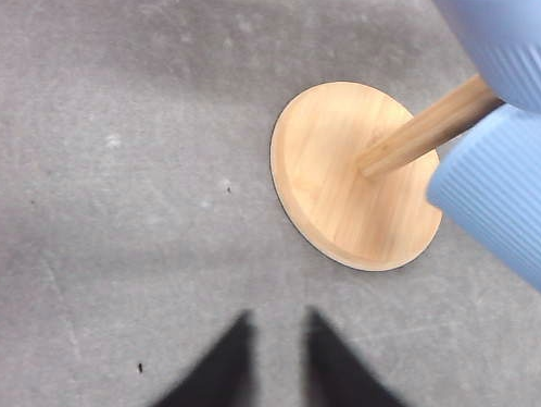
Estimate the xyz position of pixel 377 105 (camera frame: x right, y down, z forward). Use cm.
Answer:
(8.7, -8.0, 40.2)

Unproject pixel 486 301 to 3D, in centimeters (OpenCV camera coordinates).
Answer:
(17.5, 8.0, 39.8)

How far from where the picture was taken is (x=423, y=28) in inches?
18.76

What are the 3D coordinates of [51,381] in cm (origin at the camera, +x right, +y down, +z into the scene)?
(-11.3, 9.2, 25.9)

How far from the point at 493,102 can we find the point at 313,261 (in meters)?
0.153

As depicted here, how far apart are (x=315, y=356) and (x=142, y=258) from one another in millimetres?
217

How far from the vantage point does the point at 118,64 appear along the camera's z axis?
1.102 feet

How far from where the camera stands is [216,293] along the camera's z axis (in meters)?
0.310

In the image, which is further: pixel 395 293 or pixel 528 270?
pixel 395 293

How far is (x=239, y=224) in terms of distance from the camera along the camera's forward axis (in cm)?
33.2

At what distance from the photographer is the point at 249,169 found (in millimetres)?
349

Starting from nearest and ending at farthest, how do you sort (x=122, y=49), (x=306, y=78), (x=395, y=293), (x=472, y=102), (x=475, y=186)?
(x=475, y=186)
(x=472, y=102)
(x=122, y=49)
(x=395, y=293)
(x=306, y=78)

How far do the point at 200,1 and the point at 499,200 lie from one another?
26.6 cm

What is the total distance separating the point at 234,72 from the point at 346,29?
0.409 ft

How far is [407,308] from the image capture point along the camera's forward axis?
36.5 cm

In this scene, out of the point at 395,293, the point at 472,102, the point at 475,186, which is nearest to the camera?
the point at 475,186

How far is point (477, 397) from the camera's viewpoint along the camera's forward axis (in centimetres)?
36.3

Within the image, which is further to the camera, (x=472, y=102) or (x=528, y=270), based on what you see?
(x=472, y=102)

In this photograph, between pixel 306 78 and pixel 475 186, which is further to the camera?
pixel 306 78

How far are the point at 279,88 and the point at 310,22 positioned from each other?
3.07 inches

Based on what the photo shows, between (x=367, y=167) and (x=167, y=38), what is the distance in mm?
172

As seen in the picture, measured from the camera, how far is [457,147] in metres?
0.246

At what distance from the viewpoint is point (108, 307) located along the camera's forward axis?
11.09 inches
